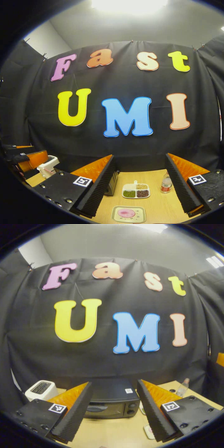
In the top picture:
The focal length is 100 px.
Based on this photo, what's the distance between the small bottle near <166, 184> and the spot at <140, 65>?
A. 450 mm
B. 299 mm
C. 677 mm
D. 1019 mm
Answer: D.
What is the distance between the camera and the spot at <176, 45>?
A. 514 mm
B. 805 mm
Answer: B.
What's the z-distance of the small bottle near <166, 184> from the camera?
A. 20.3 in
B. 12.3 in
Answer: B.
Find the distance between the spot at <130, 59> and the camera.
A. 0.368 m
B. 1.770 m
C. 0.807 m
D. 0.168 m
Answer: C.
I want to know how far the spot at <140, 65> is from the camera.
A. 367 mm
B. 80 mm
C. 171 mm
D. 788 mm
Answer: D.
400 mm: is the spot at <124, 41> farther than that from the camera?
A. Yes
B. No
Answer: A.
